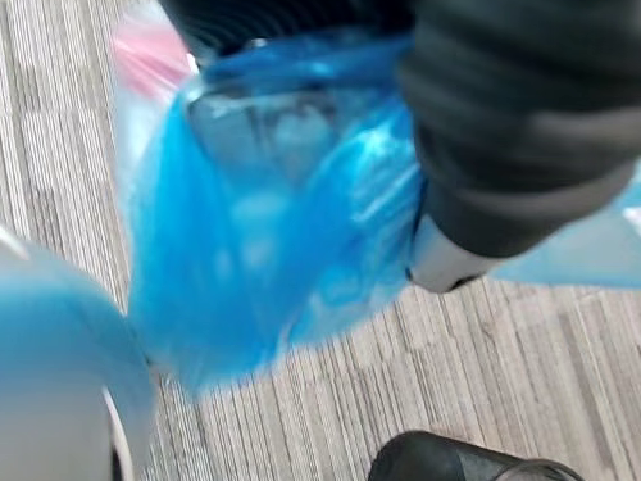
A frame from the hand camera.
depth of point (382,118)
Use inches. 3.2 in
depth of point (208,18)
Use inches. 2.8 in
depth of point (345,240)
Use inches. 3.8 in
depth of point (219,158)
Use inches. 3.5 in
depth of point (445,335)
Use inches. 27.3 in
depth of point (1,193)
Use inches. 20.1 in
